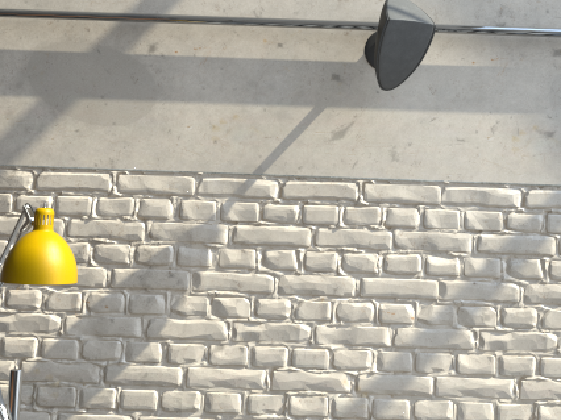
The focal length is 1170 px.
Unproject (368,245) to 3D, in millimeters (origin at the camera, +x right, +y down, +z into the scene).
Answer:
(289, 116, 3881)

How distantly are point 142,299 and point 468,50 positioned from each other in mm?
1346

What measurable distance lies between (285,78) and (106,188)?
693 millimetres

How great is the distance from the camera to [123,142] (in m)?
3.97

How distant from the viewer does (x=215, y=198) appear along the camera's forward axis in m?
3.95

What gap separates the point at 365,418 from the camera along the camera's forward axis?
390cm

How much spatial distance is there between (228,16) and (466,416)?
1.53 meters

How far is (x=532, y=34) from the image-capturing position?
3763mm

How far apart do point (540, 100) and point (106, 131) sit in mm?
1453

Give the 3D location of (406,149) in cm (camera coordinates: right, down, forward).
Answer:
(42, -20, 386)

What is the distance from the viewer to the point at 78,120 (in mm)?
3992

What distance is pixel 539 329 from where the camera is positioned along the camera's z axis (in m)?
3.82

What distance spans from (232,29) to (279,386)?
1.18 m

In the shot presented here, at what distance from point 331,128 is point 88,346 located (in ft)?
3.46

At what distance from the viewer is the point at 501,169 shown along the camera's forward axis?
383 cm

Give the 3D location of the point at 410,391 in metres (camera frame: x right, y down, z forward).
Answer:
(0.42, 0.58, 3.87)

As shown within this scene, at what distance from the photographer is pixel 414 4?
3642 mm

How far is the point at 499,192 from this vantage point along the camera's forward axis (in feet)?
12.6
